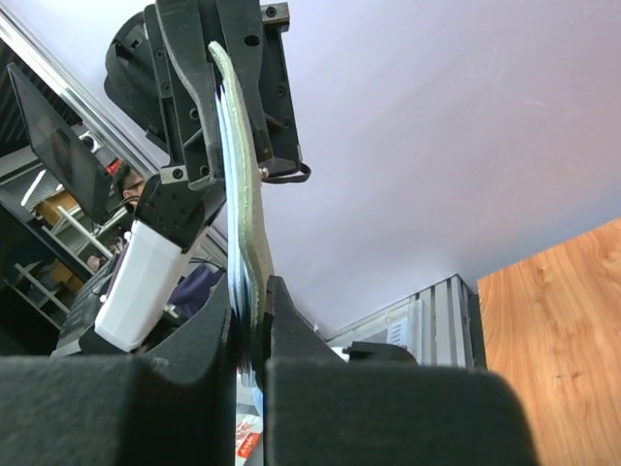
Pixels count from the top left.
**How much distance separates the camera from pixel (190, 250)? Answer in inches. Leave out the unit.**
14.2

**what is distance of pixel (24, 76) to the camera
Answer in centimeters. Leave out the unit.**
55.3

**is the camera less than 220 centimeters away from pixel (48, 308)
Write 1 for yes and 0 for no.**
0

